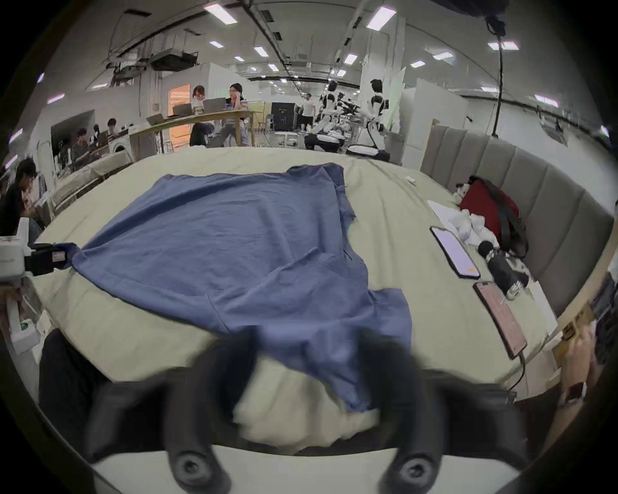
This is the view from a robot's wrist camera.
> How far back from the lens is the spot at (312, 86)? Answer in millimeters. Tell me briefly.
Measured from the camera, the spot at (312, 86) is 5797 millimeters away.
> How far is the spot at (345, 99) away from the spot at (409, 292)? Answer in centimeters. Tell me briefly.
The 3D distance between the spot at (345, 99) and the spot at (409, 292) comes to 288.3 centimeters.
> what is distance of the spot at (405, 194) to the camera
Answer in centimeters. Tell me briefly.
Relative to the camera, the spot at (405, 194) sits at a depth of 54.4 centimeters.
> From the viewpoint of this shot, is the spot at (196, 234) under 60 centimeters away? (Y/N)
Y.
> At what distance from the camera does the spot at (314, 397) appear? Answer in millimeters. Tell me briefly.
The distance from the camera to the spot at (314, 397) is 127 millimeters.
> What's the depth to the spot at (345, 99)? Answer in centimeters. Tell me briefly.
The spot at (345, 99) is at a depth of 204.8 centimeters.
